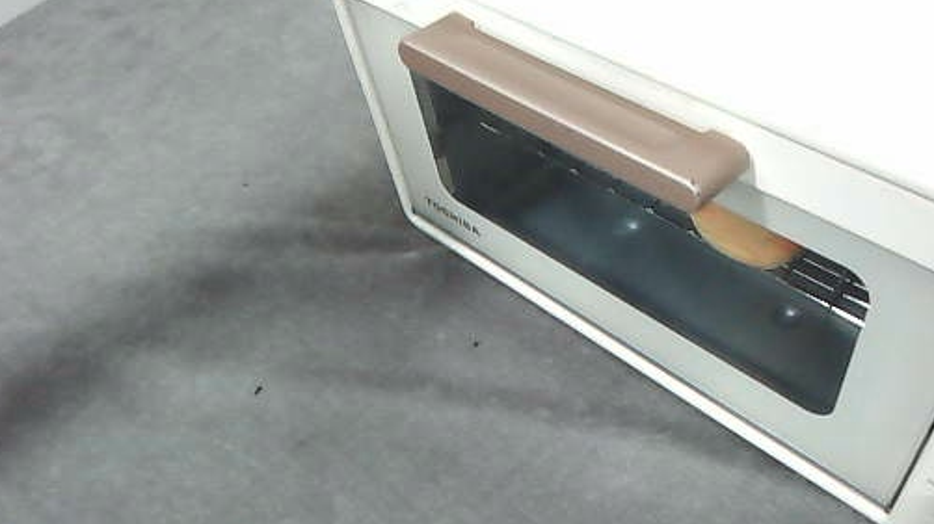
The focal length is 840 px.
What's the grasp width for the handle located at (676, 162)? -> 2.5 centimeters
